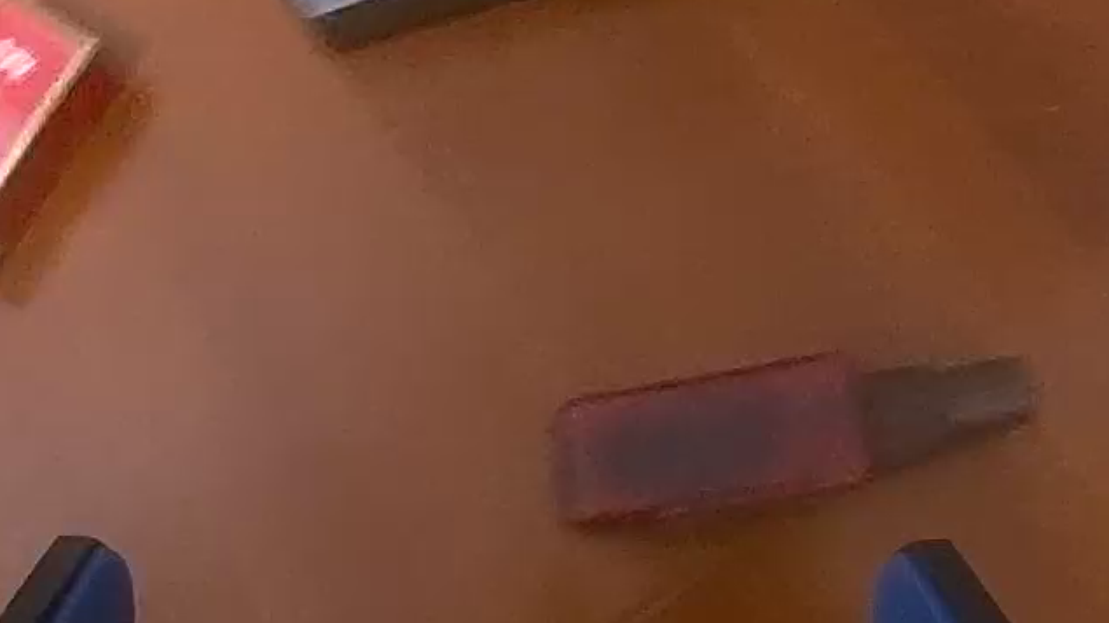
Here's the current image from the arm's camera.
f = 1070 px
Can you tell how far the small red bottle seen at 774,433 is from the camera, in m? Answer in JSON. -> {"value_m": 0.24}
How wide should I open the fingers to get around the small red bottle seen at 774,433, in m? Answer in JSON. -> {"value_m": 0.03}
